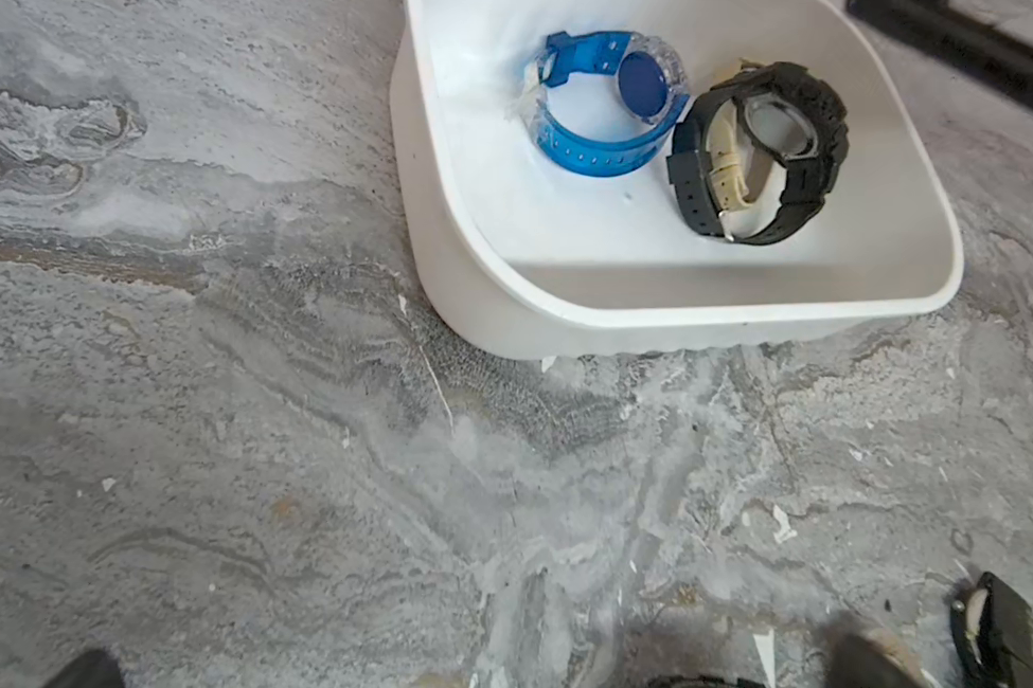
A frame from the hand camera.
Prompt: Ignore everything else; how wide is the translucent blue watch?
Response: Looks like 0.071 metres.

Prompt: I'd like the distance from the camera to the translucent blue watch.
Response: Somewhere near 0.324 metres.

